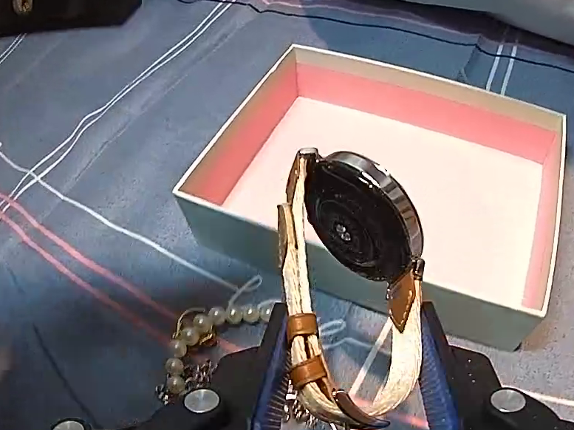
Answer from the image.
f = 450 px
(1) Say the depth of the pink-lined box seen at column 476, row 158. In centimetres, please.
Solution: 31.4 cm, roughly.
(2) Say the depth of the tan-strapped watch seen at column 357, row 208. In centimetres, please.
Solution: 12.4 cm, roughly.
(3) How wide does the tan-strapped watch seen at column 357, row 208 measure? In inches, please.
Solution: I'd estimate 1.4 in.
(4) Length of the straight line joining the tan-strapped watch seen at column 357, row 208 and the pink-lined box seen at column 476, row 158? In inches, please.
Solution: 8.3 in or so.
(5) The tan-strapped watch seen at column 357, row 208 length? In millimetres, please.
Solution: It measures roughly 74 mm.
